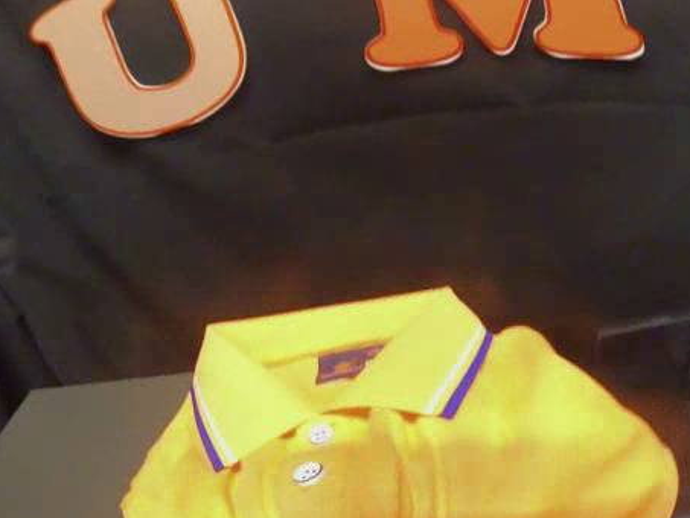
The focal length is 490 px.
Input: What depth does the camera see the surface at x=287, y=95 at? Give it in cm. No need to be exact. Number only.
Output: 60
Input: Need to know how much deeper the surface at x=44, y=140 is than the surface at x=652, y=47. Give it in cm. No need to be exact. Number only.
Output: 12
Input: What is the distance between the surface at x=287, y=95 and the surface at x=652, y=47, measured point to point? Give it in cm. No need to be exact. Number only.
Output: 51
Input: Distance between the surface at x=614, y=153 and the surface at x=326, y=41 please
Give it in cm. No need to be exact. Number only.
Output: 41
